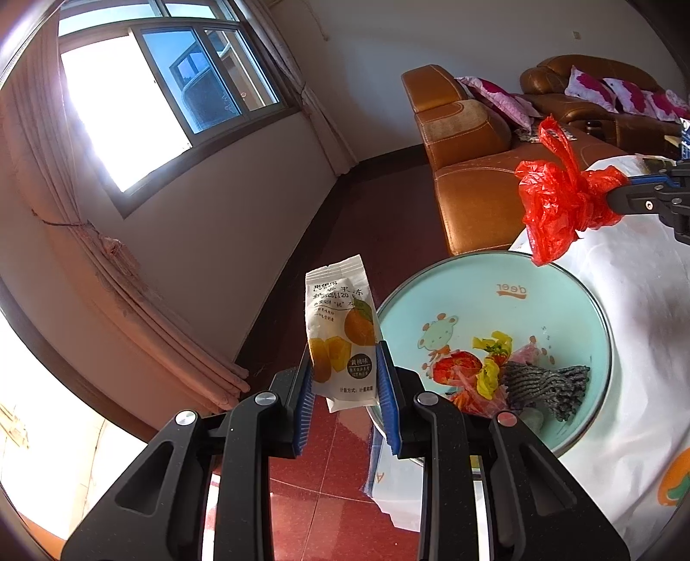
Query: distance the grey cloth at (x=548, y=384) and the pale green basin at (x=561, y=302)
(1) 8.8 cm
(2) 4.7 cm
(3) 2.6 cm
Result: (1)
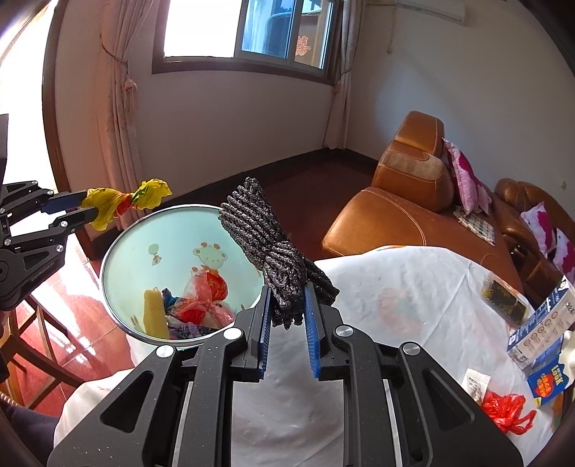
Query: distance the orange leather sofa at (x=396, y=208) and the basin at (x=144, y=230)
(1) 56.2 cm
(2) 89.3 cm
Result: (2)
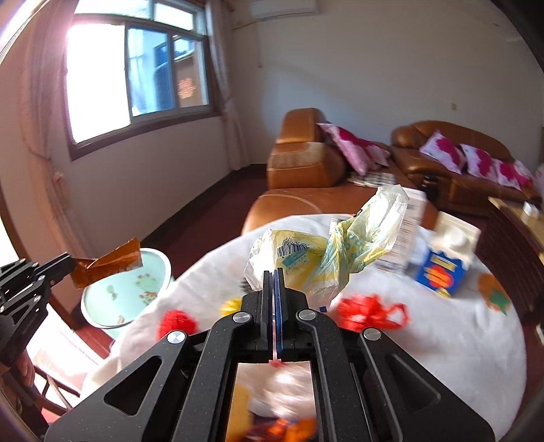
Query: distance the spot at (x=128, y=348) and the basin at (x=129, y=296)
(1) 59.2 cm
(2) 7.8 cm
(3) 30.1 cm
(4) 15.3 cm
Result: (3)
